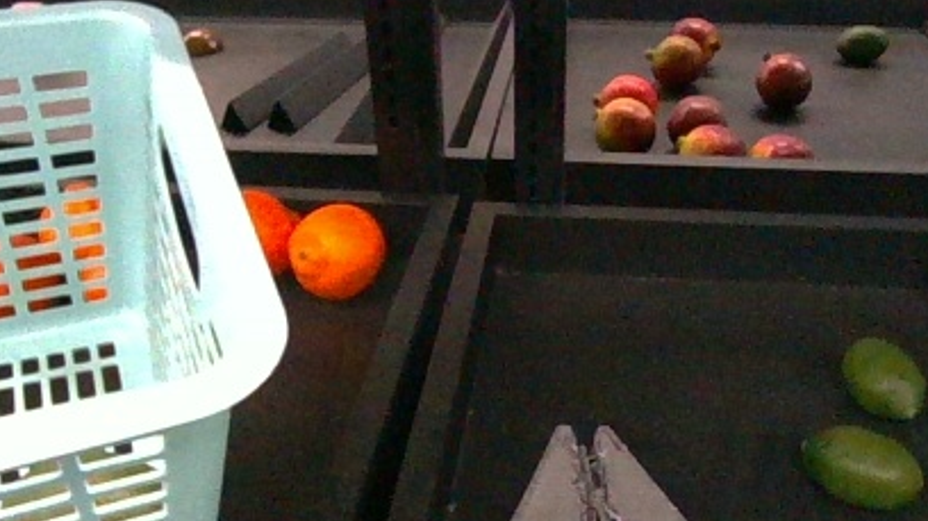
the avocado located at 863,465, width Probably around 0.056 metres.
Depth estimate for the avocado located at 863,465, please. 0.656 metres or so.
